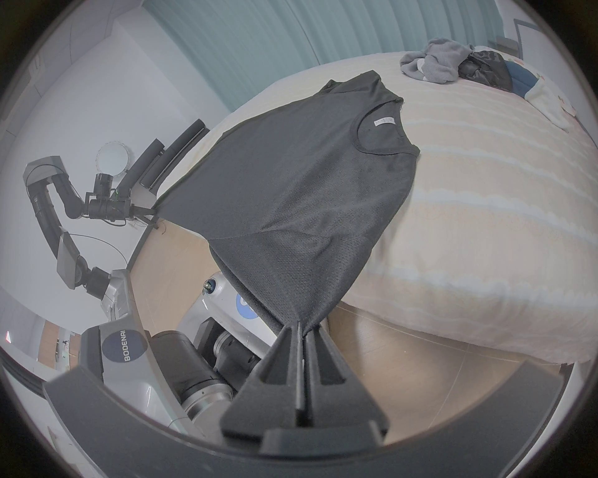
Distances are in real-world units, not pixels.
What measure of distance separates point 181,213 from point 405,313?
439 millimetres

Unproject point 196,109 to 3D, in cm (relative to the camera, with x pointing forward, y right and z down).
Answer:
(165.2, -145.3, -184.3)

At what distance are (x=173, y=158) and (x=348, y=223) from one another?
2.506m

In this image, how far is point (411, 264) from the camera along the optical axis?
11.2cm

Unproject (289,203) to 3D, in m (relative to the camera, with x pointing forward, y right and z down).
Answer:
(0.176, -0.009, -0.039)

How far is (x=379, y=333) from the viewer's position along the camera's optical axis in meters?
0.391

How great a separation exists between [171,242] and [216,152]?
1.367m

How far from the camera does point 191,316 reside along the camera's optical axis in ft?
1.300

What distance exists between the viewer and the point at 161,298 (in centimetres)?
96.3

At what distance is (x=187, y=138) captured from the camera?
170.0cm

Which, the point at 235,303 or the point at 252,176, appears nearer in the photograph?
the point at 252,176

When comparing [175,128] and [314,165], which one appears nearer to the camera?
[314,165]

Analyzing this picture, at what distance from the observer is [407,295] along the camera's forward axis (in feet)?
0.432

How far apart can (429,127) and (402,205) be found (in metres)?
0.155

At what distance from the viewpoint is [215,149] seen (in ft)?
1.441

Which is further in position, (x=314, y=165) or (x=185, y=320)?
(x=185, y=320)

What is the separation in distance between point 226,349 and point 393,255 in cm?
45.7

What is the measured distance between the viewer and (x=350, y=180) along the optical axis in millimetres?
157

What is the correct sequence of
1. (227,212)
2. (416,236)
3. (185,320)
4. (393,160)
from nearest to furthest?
1. (416,236)
2. (393,160)
3. (227,212)
4. (185,320)

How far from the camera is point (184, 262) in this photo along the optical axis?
104.2cm

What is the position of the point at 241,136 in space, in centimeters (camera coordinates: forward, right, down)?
(38.5, -15.8, -28.3)

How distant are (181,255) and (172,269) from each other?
0.143m

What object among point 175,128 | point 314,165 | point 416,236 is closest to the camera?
point 416,236
